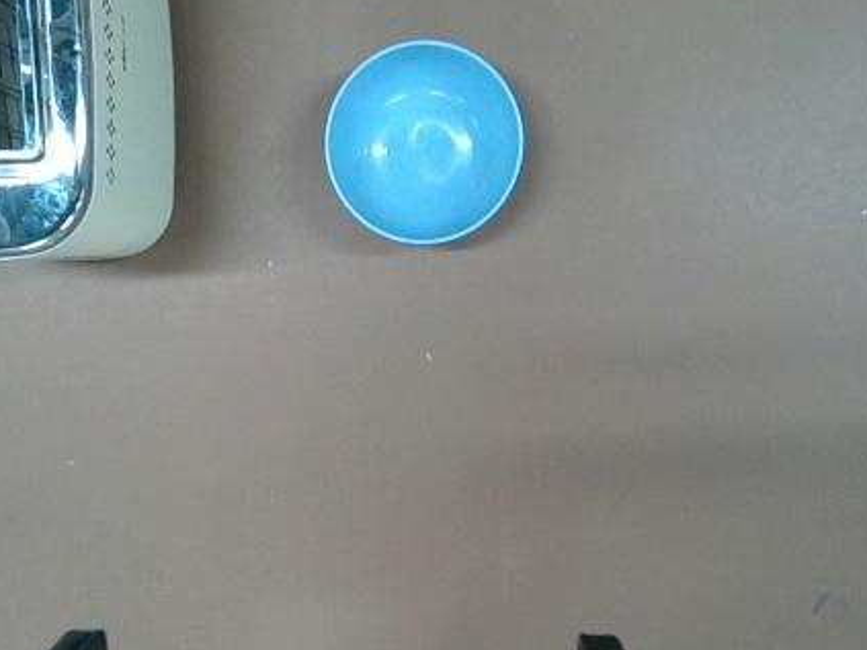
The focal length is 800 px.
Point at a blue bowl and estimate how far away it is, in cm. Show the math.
Position in the image: (423, 126)
Opposite edges: (425, 42), (425, 242)
Size in pixels = 242 - 42 = 200 px
Physical size ~ 13.5 cm
Distance = focal length * physical size / size in pixels = 800 * 13.5 / 200 = 54.0 cm
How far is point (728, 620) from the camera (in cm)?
63.6
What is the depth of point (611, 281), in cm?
60.0
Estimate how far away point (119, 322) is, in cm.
61.4
